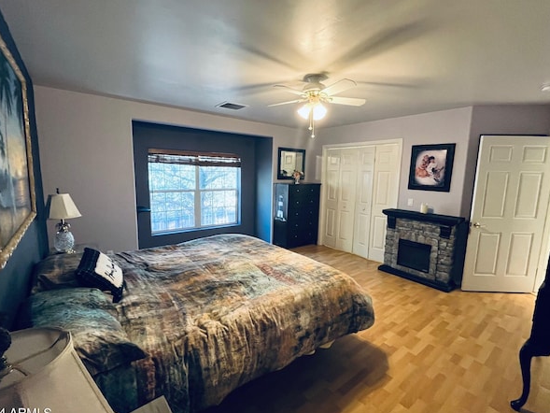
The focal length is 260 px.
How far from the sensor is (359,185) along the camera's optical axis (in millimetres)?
4803

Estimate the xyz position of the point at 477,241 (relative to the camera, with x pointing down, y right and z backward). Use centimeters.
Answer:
(47, 271, -343)

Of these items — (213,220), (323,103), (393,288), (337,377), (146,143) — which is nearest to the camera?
(337,377)

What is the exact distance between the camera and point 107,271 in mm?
1874

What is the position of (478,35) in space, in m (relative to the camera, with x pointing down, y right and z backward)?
(-1.10, 1.31, -1.66)

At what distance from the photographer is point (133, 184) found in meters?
3.62

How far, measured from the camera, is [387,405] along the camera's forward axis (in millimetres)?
1759

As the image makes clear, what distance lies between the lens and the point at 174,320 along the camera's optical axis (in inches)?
61.2

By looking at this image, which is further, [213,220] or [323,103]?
[213,220]

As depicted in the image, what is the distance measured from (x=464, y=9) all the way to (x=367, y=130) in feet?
10.6

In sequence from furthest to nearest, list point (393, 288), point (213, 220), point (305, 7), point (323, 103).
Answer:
1. point (213, 220)
2. point (393, 288)
3. point (323, 103)
4. point (305, 7)

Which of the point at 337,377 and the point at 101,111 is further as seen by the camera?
the point at 101,111

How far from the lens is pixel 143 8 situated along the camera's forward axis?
1.50 metres

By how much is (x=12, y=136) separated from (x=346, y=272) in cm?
401

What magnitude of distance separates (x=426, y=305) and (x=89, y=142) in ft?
15.2

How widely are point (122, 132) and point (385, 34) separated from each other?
10.8 feet

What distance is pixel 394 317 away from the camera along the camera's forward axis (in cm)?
281

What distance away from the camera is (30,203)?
2.02 metres

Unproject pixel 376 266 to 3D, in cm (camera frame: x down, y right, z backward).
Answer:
(102, 172, -433)

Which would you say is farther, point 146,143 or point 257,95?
point 146,143

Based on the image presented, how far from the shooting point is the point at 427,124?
150 inches

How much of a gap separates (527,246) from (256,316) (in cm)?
381

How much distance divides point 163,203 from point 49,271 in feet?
9.70
